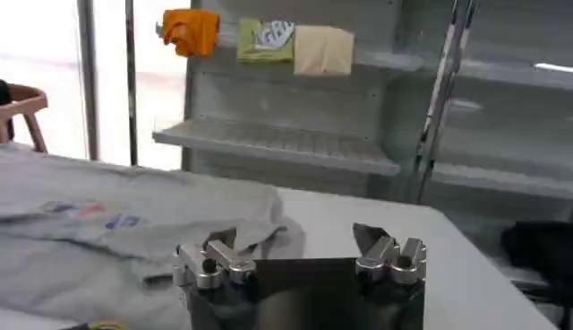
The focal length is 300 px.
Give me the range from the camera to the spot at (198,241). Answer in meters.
0.347m
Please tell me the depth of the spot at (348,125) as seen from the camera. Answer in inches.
54.4in
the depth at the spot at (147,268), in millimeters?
290mm
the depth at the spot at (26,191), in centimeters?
41.1cm
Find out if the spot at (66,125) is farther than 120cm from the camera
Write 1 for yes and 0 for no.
1
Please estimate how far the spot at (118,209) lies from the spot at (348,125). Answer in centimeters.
114.0cm
